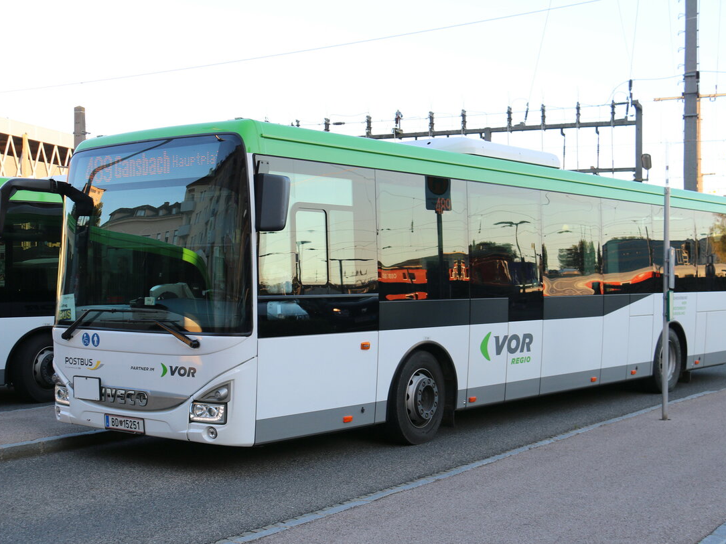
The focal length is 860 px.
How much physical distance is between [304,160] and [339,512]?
10.4ft

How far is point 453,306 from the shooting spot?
362 inches

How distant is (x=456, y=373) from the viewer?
9.25 meters

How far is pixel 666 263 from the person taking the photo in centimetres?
1004

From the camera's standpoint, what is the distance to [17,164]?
6502 centimetres

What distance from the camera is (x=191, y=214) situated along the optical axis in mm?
7198

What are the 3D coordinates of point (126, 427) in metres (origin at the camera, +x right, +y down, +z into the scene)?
(-2.04, 1.34, 7.44)

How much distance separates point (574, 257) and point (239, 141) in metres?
5.62

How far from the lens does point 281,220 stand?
698cm

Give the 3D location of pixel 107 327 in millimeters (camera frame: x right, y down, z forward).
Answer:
(-2244, 488, 7579)

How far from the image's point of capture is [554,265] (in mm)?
10822

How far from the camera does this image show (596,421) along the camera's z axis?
10.8 m

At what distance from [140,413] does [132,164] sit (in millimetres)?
2180

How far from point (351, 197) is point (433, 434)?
276 cm

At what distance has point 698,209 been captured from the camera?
1400 centimetres

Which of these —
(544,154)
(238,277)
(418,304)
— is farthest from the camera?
(544,154)

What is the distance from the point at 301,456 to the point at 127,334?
2171 mm

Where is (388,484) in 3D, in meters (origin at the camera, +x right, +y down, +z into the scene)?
(0.22, 1.79, 7.26)

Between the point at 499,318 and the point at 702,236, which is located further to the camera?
the point at 702,236

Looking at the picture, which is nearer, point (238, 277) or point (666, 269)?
point (238, 277)

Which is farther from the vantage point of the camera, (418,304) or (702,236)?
(702,236)

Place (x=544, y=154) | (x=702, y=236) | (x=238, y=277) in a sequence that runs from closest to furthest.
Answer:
1. (x=238, y=277)
2. (x=544, y=154)
3. (x=702, y=236)

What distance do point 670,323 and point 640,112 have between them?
1685 centimetres
